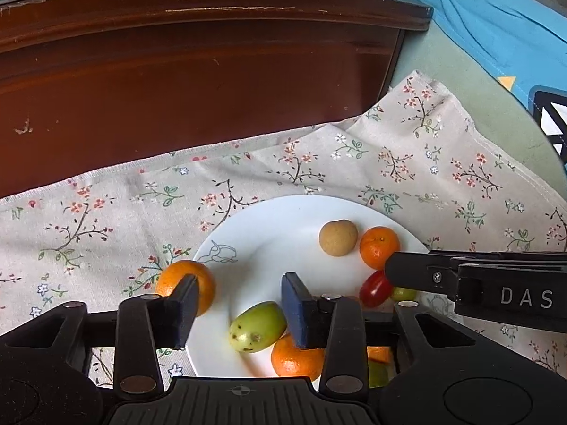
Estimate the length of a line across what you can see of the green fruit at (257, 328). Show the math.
Actual size ~ 2.6 cm
Opposite edges: (245, 310), (269, 347)
Size in pixels = sqrt((269 - 245)**2 + (347 - 310)**2) = 44 px
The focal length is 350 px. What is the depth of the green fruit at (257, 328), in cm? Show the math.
Depth = focal length * actual size / size in pixels = 350 * 2.6 / 44 = 20.7 cm
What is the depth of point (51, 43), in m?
0.19
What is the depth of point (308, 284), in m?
0.24
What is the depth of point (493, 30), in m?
0.25
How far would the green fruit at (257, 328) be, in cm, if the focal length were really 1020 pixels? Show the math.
Depth = focal length * actual size / size in pixels = 1020 * 2.6 / 44 = 60.3 cm
